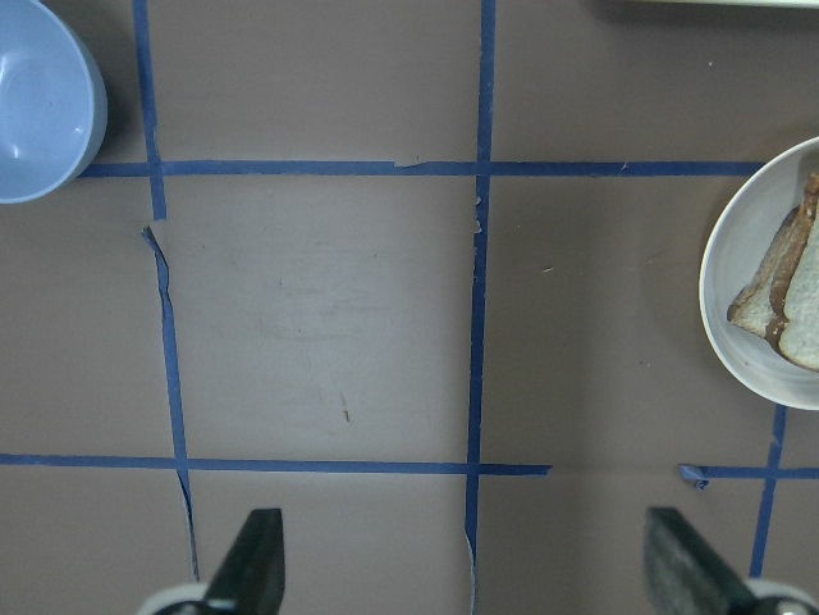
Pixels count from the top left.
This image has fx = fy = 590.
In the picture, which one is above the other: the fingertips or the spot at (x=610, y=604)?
the fingertips

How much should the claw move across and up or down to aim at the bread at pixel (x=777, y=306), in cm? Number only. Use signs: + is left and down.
[-24.7, -2.9]

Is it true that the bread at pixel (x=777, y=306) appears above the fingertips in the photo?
yes

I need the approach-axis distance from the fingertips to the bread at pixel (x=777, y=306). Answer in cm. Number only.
27.3

